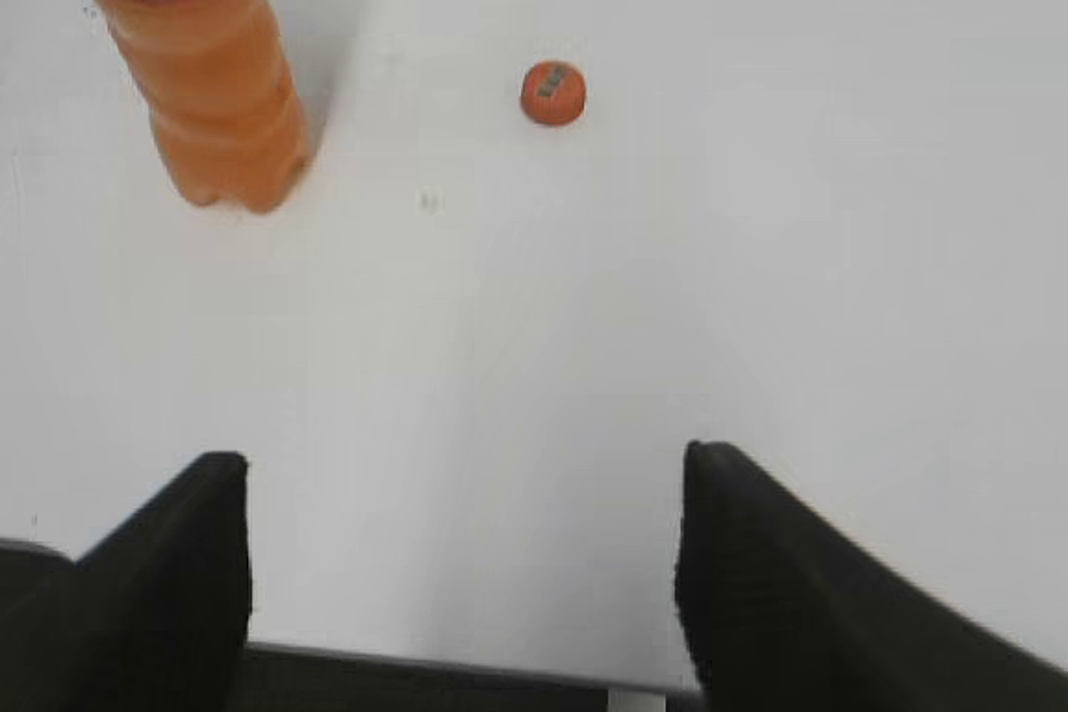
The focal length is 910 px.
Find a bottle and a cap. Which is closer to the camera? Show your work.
Bottle: at (214, 86), depth ≈ 31.4 cm
Cap: at (551, 93), depth ≈ 40.2 cm
Depths: 31.4 < 40.2
Answer: bottle
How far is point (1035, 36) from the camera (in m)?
0.455
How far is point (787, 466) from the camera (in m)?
0.345
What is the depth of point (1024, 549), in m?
0.332
